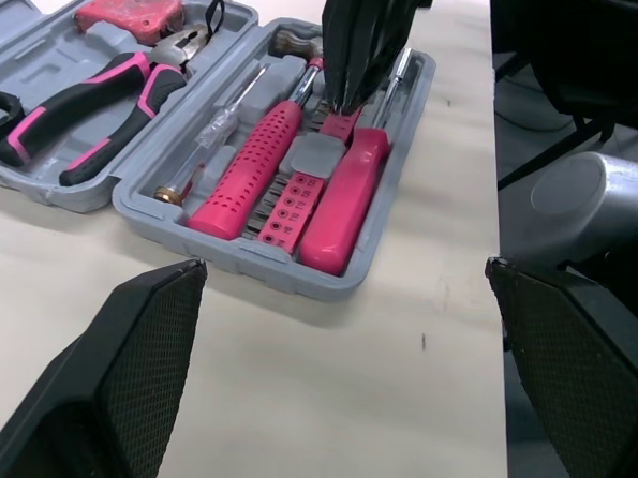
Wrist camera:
Of the surface at (x=395, y=90) and the surface at (x=589, y=180), the camera is farther from the surface at (x=589, y=180).
Of the surface at (x=347, y=474) and the surface at (x=371, y=254), nearest the camera position is the surface at (x=347, y=474).
The surface at (x=217, y=70) is more remote from the camera than the surface at (x=10, y=158) by 0.058 metres.
The surface at (x=161, y=29) appears at a camera distance of 0.273 metres.
